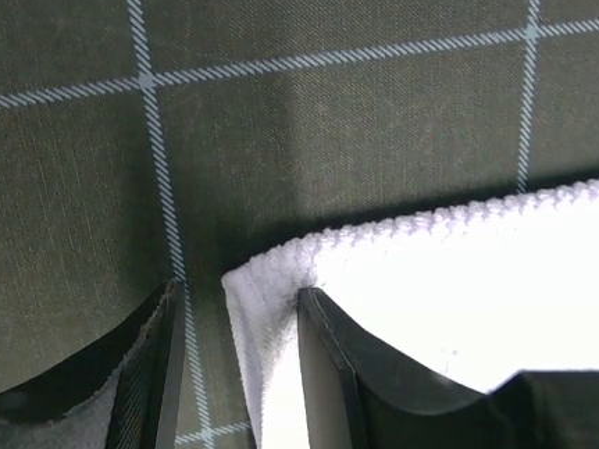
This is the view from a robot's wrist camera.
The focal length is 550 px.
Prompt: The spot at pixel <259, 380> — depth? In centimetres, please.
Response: approx. 15.8 centimetres

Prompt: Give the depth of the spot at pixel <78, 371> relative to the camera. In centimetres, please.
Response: approx. 8.3 centimetres

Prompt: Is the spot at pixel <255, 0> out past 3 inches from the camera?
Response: yes

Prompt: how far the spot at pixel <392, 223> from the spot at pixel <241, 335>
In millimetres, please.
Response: approx. 54 millimetres

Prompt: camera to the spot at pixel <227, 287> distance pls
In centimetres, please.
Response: approx. 15.0 centimetres

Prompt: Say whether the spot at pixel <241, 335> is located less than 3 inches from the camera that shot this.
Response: no

